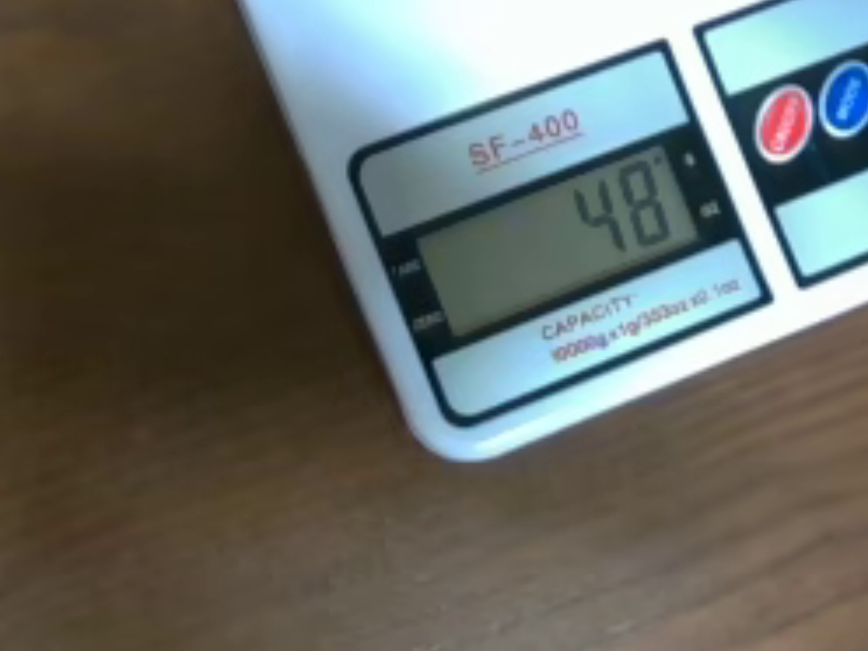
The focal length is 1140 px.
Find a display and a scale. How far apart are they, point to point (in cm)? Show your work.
Display: at (600, 222), depth: about 21.7 cm
Scale: at (687, 103), depth: about 22.1 cm
Difference in the image plane: about 2.9 cm
Depth difference = 22.1 - 21.7 = 0.4 cm
Straight-line distance = sqrt(difference in the image plane^2 + depth difference^2) = sqrt(2.9^2 + 0.4^2) = 2.9 cm
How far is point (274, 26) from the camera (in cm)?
21.5
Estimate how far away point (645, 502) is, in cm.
22.4
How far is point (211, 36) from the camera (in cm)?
23.8
